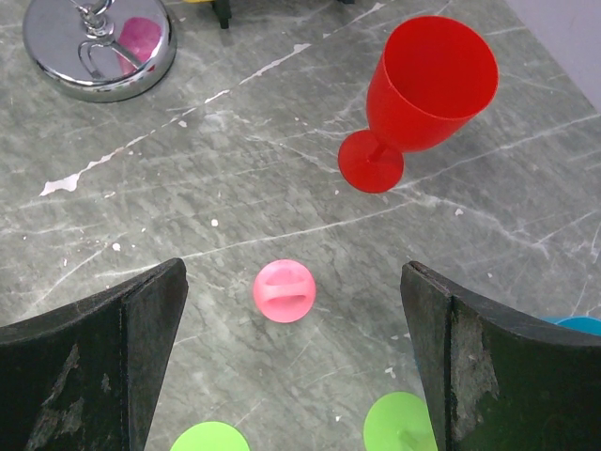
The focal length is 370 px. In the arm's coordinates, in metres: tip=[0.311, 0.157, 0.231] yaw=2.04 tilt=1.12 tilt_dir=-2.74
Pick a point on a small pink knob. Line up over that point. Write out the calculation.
Small pink knob: at (285, 284)
Where the gripper would land: (282, 281)
Error right in the image ≈ 0.001 m
Error up in the image ≈ -0.002 m
Image right, in the arm's axes = (cos(yaw), sin(yaw)) = (cos(2.04), sin(2.04)) = (-0.452, 0.892)
Image up, in the arm's axes = (-sin(yaw), cos(yaw)) = (-0.892, -0.452)
Move = error right * image right + error up * image up = 0.001 * (-0.452, 0.892) + (-0.002) * (-0.892, -0.452) = (0.001, 0.002) m
New position = tip + move = (0.311, 0.157) + (0.001, 0.002) = (0.312, 0.159) m
Length of the move = sqrt(0.001^2 + 0.002^2) = 0.002 m
Lined up before moving (within 0.02 m)? 0.002 < 0.02, so yes
